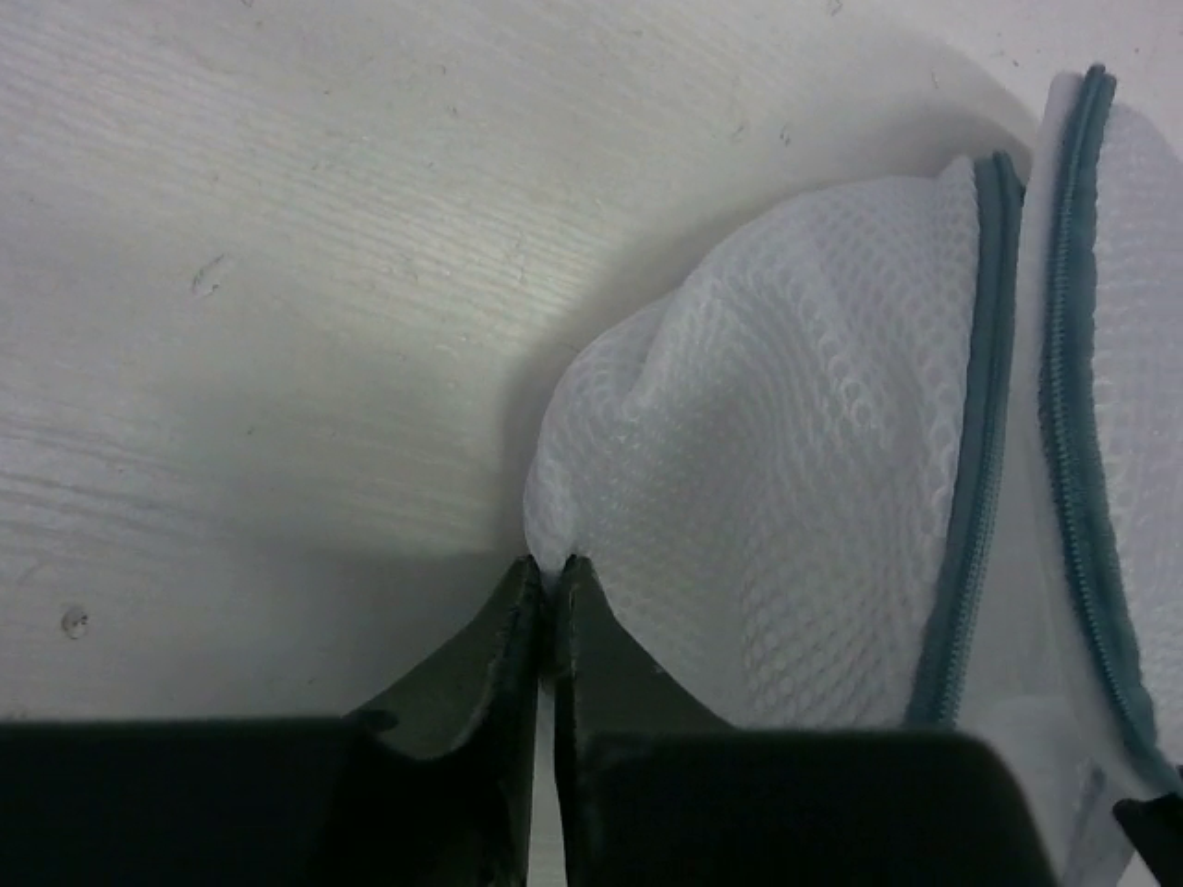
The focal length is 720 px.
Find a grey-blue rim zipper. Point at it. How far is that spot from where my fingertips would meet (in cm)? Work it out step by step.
Where the fingertips would meet: at (563, 568), depth: about 14.8 cm
Grey-blue rim zipper: at (1065, 374), depth: about 10.9 cm
Ahead = object depth - fingertip depth = 10.9 - 14.8 = -3.9 cm
Right of the fingertips: about 7.9 cm
Down from the fingertips: about -3.6 cm
Total distance = sqrt(ahead^2 + right^2 + down^2) = sqrt((-3.9)^2 + 7.9^2 + (-3.6)^2) = 9.5 cm
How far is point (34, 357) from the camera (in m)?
0.108
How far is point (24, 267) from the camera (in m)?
0.106
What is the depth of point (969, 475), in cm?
11.1
